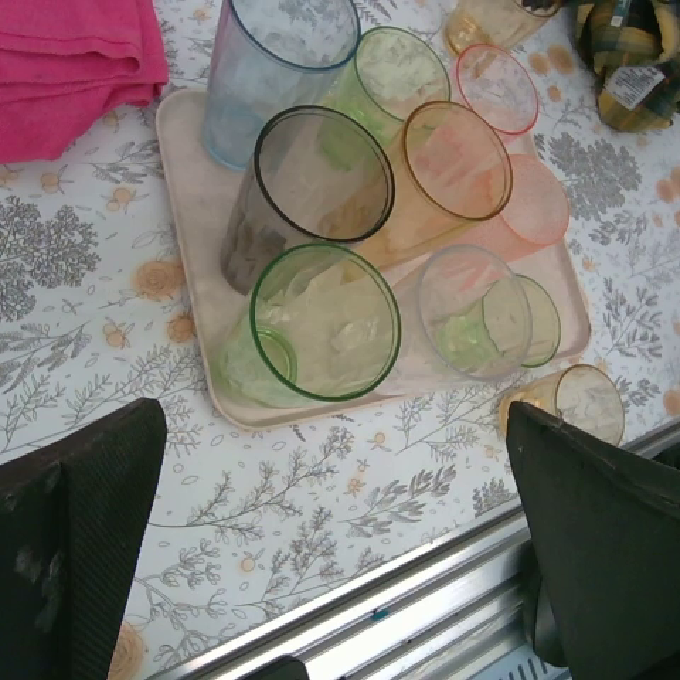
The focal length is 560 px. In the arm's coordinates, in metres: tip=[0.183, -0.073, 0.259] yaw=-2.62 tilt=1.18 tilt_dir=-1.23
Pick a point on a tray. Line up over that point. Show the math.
Tray: at (203, 187)
Spot straight below the gripper: (190, 460)
Gap right in the image ≈ -0.005 m, after correcting for the viewing angle (in raw pixels, the point is right of the landing spot)
Gap up in the image ≈ 0.204 m
Image right, in the arm's axes = (cos(yaw), sin(yaw)) = (cos(-2.62), sin(-2.62)) = (-0.867, -0.498)
Image up, in the arm's axes = (-sin(yaw), cos(yaw)) = (0.498, -0.867)
Move = gap right × image right + gap up × image up = -0.005 × (-0.867, -0.498) + 0.204 × (0.498, -0.867) = (0.106, -0.174) m
New position = tip + move = (0.183, -0.073) + (0.106, -0.174) = (0.289, -0.247) m
Distance to move = √(0.106² + (-0.174)²) = 0.204 m
Lined up to begin with (within 0.02 m)? 0.204 ≥ 0.02, so no
